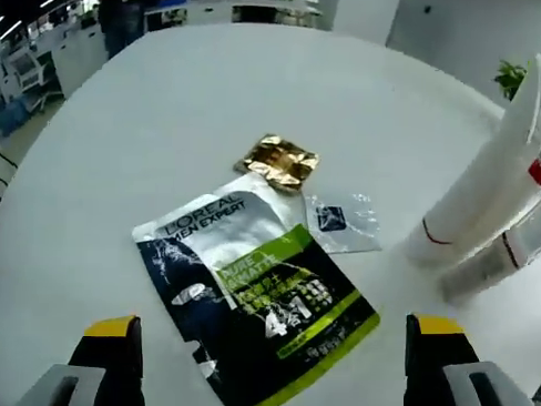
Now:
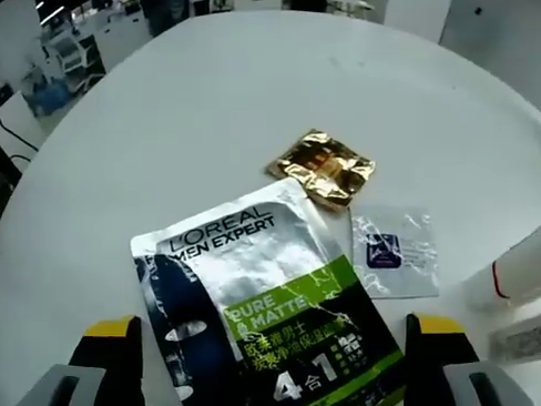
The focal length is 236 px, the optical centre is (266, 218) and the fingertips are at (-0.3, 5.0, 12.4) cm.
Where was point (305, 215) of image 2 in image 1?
[268, 198]
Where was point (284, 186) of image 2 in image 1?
[249, 179]
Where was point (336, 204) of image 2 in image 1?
[291, 188]
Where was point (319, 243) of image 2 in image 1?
[281, 217]
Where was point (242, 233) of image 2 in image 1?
[222, 215]
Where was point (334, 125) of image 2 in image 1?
[285, 129]
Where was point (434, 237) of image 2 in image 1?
[372, 207]
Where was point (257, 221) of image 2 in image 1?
[232, 205]
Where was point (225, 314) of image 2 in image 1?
[218, 275]
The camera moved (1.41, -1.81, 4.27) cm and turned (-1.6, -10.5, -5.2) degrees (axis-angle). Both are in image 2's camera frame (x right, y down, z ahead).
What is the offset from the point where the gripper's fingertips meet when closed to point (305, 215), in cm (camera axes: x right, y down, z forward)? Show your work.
Match in image 1: (268, 198)
Lens distortion: small
Without the rotation = (268, 198) rotated by (1.6, 10.5, 5.2) degrees = (314, 193)
Shift in y = 193 − 215 = -22 px
Pixels from centre = 193 − 218 = -25 px
Depth = (focal length × move down − pixels from centre × move ahead) / shift = (236 × (-1.81) − (-25) × 4.27) / (-22) = (-427.16 − (-106.75)) / (-22) = -320.41 / (-22) = 14.6 cm
Right of the camera = (x − centre x) × depth / focal length = (305 − 266) × 14.6 / 236 = 2.4 cm
Down from the camera = (y − centre y) × depth / focal length = (215 − 218) × 14.6 / 236 = -0.2 cm
Offset = (right, down, depth) − fingertips = (2.4, -0.2, 14.6) − (-0.3, 5.0, 12.4) = (2.7, -5.2, 2.2) cm
If I closed now, would that point be between the fingertips? no
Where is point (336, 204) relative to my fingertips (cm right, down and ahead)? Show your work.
Match in image 1: (291, 188)
Lens distortion: small
Without the rotation = (291, 188) rotated by (1.6, 10.5, 5.2) degrees = (339, 184)
Shift in y = 184 − 204 = -20 px
Pixels from centre = 184 − 218 = -34 px
Depth = (focal length × move down − pixels from centre × move ahead) / shift = (236 × (-1.81) − (-34) × 4.27) / (-20) = (-427.16 − (-145.18)) / (-20) = -281.98 / (-20) = 14.1 cm
Right of the camera ≈ 4.4 cm
Down from the camera ≈ -0.9 cm
Offset = (right, down, depth) − fingertips = (4.4, -0.9, 14.1) − (-0.3, 5.0, 12.4) = (4.7, -5.9, 1.7) cm
If I closed now, would that point be between the fingertips? no
